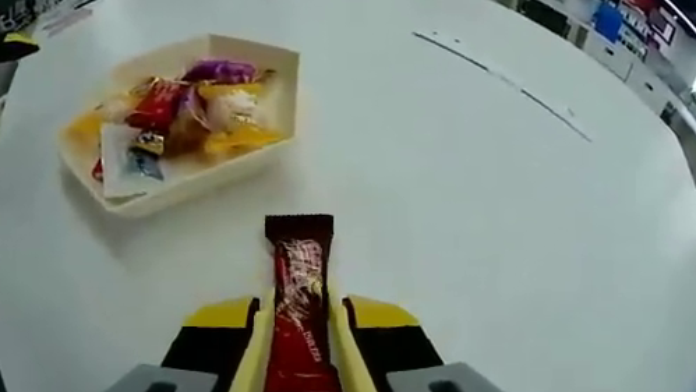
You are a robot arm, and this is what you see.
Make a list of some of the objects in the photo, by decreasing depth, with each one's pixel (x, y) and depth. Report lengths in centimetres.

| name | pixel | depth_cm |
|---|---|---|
| purple candy packet | [218, 70] | 24.7 |
| red candy packet | [158, 109] | 19.8 |
| white tray | [187, 180] | 15.5 |

